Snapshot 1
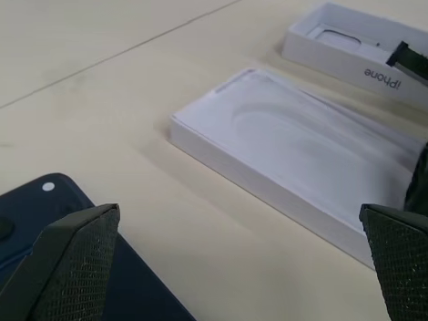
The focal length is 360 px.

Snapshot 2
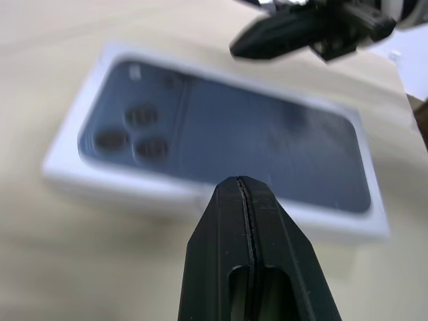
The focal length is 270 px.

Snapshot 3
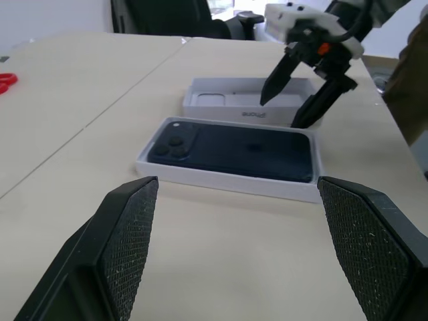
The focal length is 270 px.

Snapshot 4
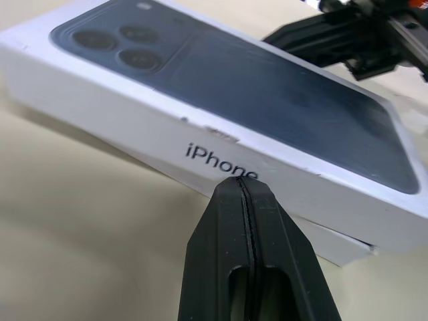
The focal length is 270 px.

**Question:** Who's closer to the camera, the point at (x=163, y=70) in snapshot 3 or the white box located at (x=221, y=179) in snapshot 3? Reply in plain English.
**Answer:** Should be the white box located at (x=221, y=179) in snapshot 3.

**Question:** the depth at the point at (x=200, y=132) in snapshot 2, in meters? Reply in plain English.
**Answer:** Somewhere near 0.133 m.

